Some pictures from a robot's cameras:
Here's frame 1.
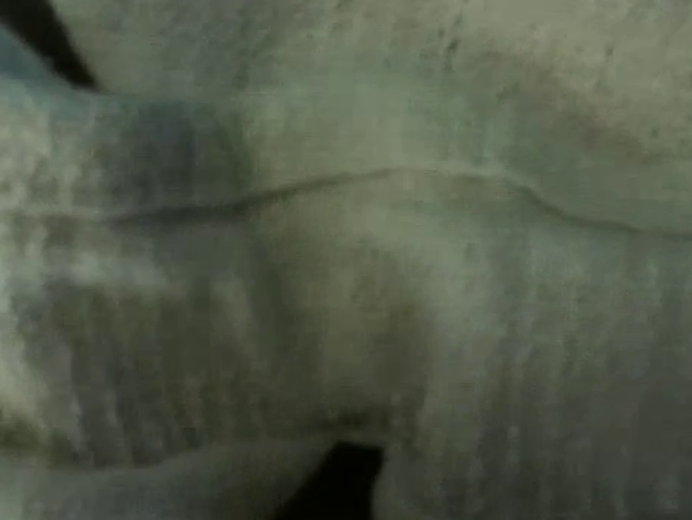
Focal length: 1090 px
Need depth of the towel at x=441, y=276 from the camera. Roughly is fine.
about 134mm

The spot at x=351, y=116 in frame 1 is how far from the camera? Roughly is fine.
about 146mm

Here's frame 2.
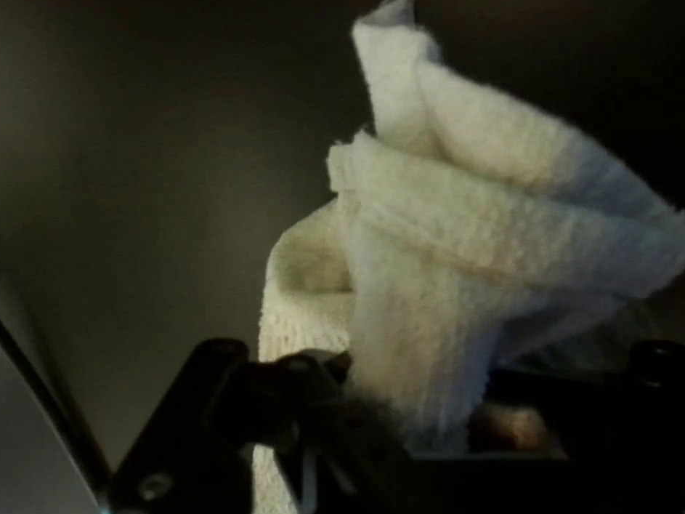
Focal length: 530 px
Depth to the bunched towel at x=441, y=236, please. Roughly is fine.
about 116mm

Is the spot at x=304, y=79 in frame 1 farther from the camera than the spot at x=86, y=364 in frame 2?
no

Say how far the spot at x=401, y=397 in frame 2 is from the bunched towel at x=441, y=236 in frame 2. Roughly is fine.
about 36mm

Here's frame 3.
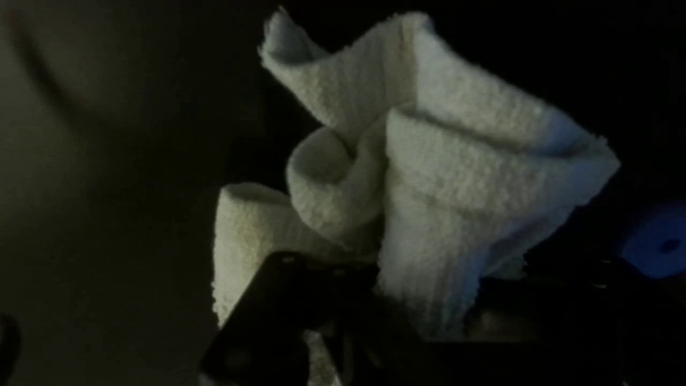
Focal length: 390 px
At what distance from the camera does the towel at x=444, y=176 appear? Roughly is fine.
about 110mm

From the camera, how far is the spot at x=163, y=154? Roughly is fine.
about 148mm

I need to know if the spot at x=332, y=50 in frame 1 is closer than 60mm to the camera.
no

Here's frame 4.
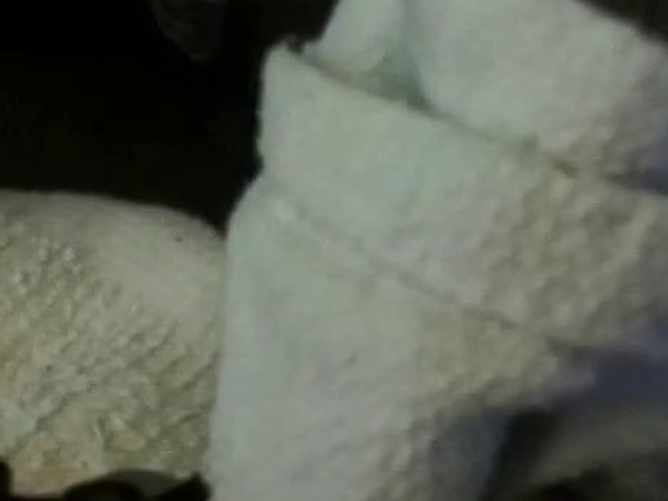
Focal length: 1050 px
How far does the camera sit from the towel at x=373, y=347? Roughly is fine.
about 117mm

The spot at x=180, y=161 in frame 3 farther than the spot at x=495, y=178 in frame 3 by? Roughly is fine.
about 43mm

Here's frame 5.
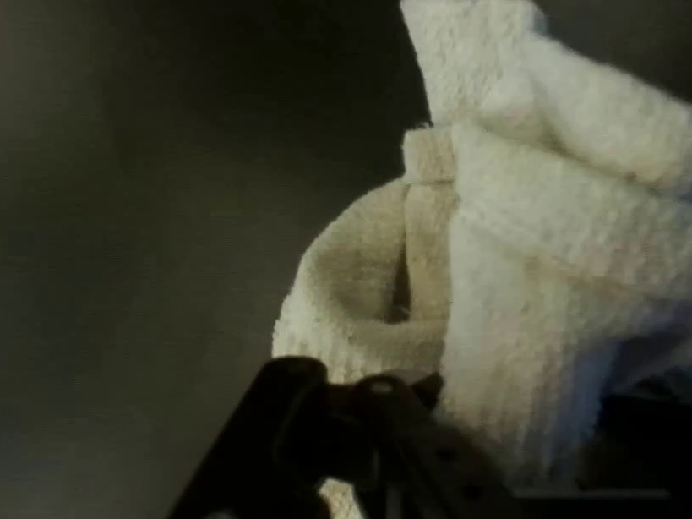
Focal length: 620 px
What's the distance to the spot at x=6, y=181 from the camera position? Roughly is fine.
about 263mm

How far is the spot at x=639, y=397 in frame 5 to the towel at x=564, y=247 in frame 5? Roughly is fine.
about 38mm

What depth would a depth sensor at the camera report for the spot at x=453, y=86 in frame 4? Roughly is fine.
about 122mm

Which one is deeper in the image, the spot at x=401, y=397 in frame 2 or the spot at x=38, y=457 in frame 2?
the spot at x=38, y=457 in frame 2

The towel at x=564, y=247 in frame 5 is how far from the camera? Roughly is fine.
about 109mm

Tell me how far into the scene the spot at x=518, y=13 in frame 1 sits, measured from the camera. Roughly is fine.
about 143mm

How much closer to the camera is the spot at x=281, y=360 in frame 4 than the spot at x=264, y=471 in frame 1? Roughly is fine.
21mm

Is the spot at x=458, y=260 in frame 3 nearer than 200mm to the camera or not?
yes

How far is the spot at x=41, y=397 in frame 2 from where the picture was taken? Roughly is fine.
about 297mm

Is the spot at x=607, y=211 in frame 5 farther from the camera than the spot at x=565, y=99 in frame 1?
no

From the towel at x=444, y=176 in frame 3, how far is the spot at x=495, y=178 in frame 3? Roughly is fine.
about 13mm

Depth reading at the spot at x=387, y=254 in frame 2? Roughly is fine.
about 123mm

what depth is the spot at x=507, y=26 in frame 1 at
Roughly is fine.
about 144mm

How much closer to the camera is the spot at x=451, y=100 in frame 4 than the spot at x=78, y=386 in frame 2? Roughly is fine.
172mm

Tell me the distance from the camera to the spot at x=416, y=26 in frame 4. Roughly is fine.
about 124mm

